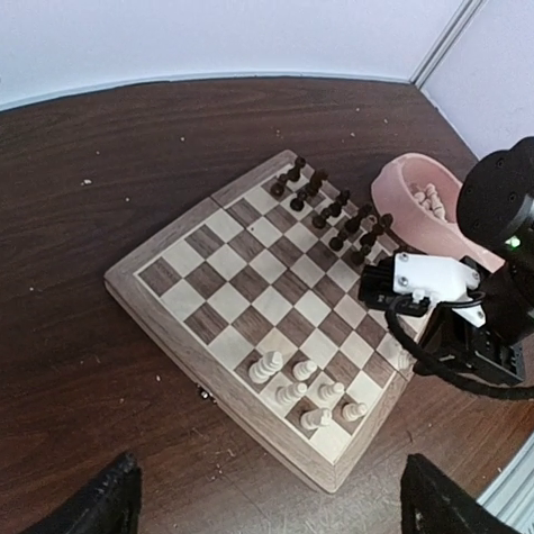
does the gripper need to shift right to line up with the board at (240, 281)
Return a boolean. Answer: False
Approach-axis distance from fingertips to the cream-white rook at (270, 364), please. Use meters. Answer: 0.175 m
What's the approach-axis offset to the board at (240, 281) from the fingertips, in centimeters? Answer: 26.7 cm
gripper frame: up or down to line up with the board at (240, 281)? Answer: Down
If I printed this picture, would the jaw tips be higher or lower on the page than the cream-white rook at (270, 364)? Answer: Lower
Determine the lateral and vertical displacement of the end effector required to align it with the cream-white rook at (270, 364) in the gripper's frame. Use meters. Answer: 0.002 m to the left and 0.093 m down
